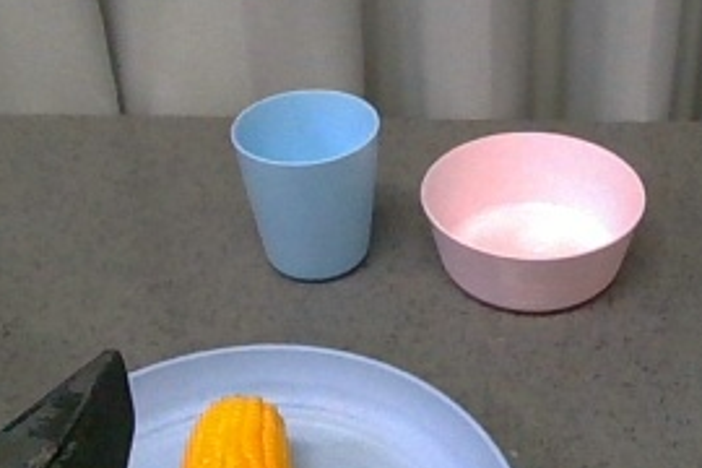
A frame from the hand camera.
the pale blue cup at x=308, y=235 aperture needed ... 0.07 meters
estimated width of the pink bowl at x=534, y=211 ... 0.11 meters
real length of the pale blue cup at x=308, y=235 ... 0.11 meters
